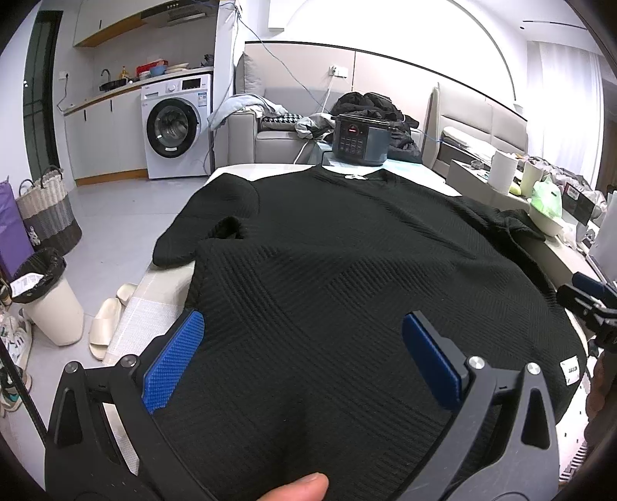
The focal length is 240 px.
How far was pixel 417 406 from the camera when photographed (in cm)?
16.2

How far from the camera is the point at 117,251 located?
114.1 centimetres

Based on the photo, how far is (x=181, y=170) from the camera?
6.756ft

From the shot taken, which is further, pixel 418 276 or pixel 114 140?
pixel 114 140

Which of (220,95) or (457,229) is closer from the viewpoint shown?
(457,229)

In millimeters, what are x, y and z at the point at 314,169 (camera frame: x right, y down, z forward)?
(28, -208, 631)

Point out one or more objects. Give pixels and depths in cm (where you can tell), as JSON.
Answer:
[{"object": "basket", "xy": [49, 216]}, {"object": "paper roll", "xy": [503, 172], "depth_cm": 60.7}, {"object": "bin", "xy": [50, 301]}]

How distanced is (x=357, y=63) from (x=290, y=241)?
2781mm

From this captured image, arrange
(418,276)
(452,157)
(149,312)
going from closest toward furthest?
(149,312) < (418,276) < (452,157)

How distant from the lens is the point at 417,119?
96.74 inches

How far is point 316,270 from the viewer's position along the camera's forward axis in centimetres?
29.1

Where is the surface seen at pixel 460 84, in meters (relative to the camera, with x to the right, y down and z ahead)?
(2.082, -2.150, 2.110)

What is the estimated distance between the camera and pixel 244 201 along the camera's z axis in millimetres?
460

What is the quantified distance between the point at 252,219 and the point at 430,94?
3142 mm

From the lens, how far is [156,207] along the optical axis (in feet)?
5.291

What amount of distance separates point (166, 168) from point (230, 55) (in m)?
1.264

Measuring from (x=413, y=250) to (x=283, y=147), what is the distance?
61.88 inches

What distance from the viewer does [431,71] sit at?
2.086 metres
